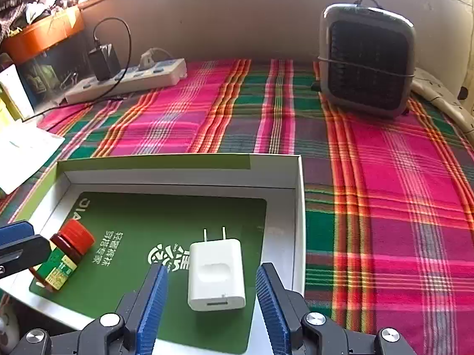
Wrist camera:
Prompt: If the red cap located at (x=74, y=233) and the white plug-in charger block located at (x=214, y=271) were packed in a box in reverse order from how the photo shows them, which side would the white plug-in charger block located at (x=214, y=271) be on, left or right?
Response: left

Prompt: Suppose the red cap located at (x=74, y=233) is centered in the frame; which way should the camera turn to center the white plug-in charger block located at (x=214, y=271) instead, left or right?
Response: right

